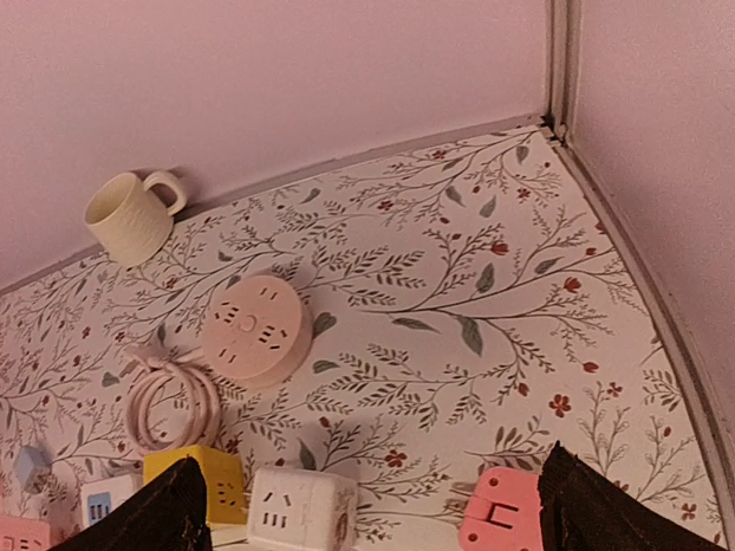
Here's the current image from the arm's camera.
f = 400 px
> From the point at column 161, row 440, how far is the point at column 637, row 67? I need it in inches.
It's about 22.0 inches.
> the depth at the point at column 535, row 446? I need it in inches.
Approximately 9.9 inches.
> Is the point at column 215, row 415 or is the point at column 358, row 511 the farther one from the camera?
Farther: the point at column 215, row 415
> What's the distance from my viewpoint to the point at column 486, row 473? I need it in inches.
The depth is 9.4 inches.
